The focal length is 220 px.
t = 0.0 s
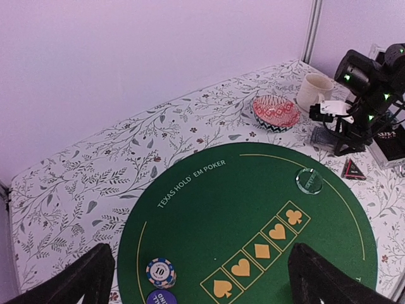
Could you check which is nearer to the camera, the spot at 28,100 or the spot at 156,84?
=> spot at 28,100
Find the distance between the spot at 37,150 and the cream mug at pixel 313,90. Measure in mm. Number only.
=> 734
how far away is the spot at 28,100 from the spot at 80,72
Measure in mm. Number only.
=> 137
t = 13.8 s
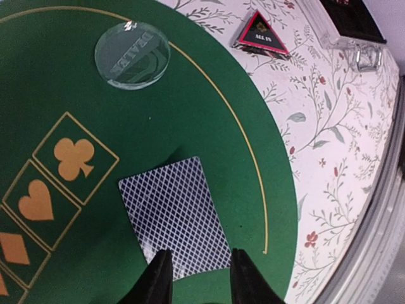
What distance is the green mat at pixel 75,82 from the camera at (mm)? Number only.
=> 141
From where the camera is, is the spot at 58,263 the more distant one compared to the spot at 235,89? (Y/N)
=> N
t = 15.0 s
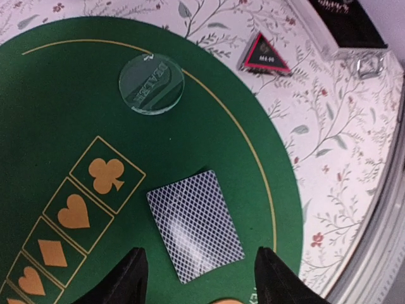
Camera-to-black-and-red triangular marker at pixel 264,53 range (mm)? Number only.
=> 217
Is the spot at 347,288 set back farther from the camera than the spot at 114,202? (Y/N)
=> Y
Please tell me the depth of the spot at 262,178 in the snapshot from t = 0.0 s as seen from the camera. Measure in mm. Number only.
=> 419
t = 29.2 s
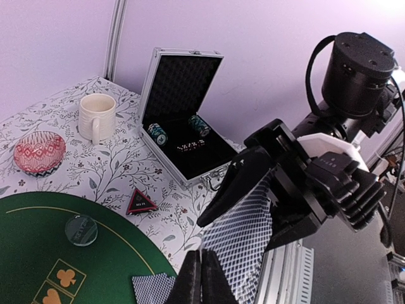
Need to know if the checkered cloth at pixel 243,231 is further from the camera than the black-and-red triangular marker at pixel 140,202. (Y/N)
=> N
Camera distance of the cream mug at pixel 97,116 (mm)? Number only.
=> 449
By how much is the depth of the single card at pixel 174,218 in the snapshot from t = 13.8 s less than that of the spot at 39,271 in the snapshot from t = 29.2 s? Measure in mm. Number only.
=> 90
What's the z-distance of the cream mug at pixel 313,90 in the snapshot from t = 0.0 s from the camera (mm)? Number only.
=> 505
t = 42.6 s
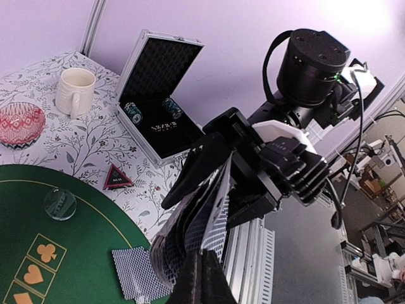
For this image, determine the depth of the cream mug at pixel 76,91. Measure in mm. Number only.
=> 420
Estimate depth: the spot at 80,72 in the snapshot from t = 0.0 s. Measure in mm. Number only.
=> 402
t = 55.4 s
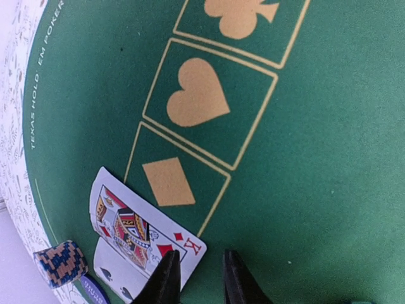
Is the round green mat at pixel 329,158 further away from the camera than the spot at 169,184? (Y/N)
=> N
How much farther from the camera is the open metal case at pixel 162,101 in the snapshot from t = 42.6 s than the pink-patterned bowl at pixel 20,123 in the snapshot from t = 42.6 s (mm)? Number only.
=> 304
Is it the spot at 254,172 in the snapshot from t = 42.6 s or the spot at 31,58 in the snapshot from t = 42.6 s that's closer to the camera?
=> spot at 254,172 in the snapshot from t = 42.6 s
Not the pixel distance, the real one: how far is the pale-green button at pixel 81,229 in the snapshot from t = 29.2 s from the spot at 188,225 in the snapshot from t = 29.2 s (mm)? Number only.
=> 204
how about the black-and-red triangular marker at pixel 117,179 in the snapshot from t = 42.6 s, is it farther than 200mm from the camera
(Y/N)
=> Y
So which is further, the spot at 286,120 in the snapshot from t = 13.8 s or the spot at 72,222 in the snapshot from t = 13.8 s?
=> spot at 286,120 in the snapshot from t = 13.8 s
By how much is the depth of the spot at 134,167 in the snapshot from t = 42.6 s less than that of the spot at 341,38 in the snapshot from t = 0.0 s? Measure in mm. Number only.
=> 164
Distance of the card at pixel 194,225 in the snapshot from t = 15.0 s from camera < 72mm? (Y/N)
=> N
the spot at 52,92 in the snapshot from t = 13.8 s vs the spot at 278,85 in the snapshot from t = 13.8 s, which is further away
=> spot at 278,85 in the snapshot from t = 13.8 s
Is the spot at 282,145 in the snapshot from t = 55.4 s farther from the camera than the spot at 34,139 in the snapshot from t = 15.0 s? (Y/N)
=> N
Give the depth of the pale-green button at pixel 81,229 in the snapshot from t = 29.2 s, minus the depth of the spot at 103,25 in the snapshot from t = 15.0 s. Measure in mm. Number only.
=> 127
